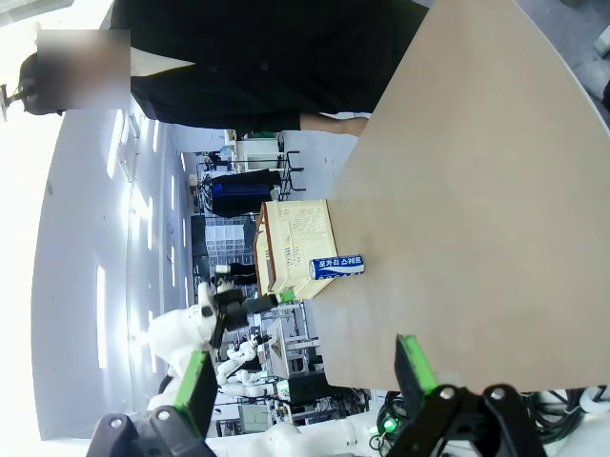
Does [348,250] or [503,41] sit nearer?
[503,41]

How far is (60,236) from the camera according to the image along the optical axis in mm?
2542

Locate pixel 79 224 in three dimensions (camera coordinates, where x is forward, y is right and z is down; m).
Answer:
(2.869, -2.262, -0.113)

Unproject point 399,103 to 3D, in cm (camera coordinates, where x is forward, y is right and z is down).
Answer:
(62.4, 17.9, -26.0)

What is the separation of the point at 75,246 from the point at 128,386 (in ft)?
5.676

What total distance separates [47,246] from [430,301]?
9.896 feet

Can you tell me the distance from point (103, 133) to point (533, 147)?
4177 millimetres

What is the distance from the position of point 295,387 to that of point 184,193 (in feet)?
14.740

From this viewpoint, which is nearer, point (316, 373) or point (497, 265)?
point (497, 265)

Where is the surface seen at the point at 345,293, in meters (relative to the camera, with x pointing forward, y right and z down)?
(1.005, 0.110, 0.173)

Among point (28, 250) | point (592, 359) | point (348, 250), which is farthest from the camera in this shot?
point (28, 250)

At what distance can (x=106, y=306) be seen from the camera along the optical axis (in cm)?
322.0

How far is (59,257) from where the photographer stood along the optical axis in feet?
8.186

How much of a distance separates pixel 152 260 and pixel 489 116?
15.973 ft

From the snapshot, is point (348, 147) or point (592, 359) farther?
point (348, 147)

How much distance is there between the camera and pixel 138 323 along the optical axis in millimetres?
3911

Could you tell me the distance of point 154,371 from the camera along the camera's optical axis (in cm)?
408.8

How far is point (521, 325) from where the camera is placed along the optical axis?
37.8 cm

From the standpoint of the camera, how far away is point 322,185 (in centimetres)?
408.1

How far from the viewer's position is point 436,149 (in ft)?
1.762

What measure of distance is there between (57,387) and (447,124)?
3202mm

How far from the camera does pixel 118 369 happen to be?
10.511ft

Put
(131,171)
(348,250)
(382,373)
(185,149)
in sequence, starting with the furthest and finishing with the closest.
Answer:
(185,149), (131,171), (348,250), (382,373)
